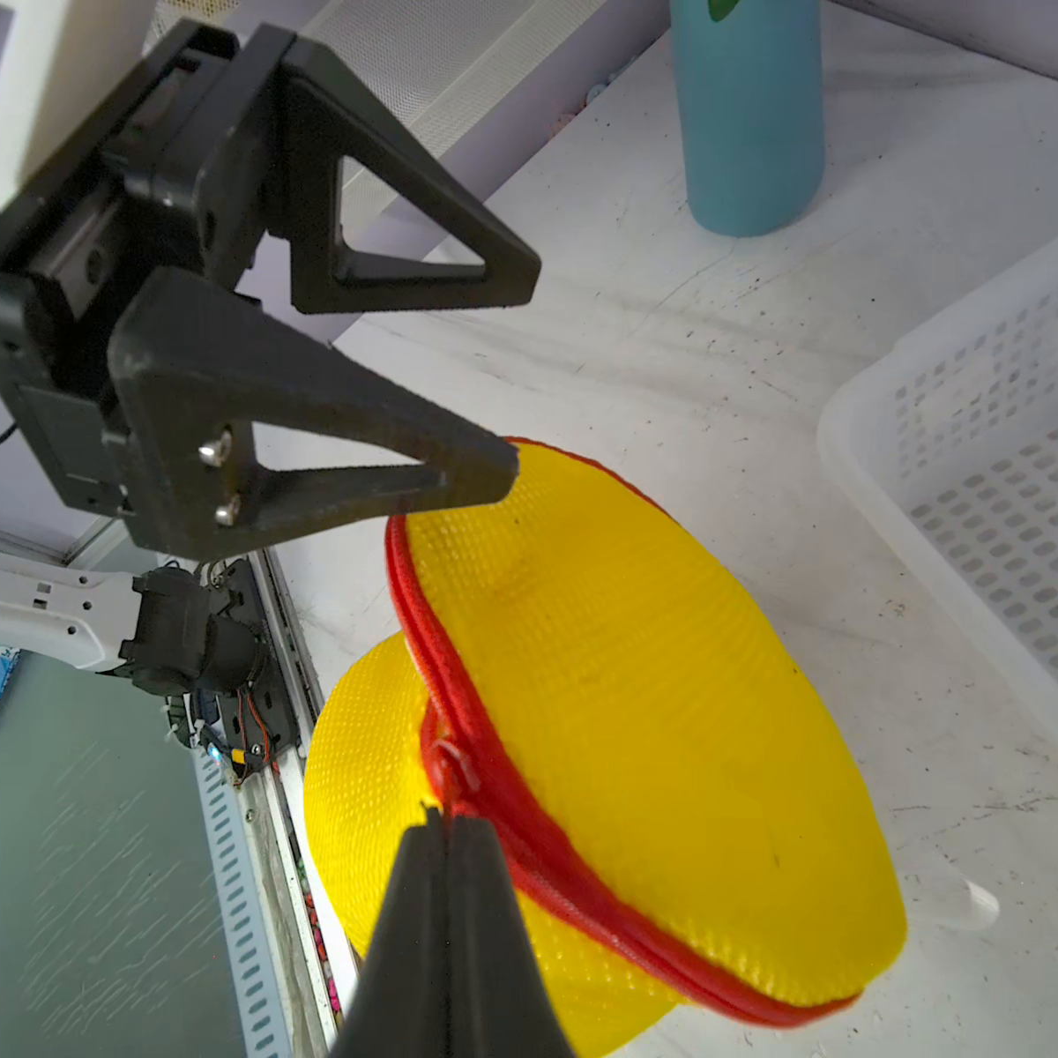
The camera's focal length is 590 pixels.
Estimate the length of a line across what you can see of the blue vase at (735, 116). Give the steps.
True size ≈ 9.9 cm
Edges: (681, 119), (823, 113)
Size in the image = sqrt((823 - 681)^2 + (119 - 113)^2) = 142 px
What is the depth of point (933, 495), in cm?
36.3
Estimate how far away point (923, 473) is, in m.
0.361
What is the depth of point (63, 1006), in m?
0.547
